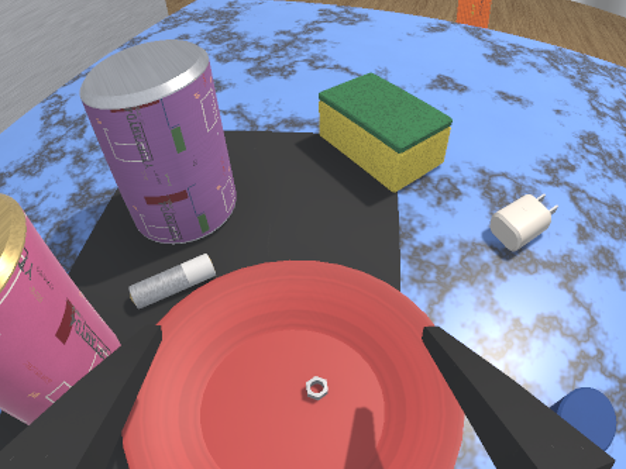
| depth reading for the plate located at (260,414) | 18.1cm. |
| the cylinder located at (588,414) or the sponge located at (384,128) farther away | The sponge. |
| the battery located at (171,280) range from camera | 22.0cm. |
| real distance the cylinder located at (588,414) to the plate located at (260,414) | 15.1cm. |
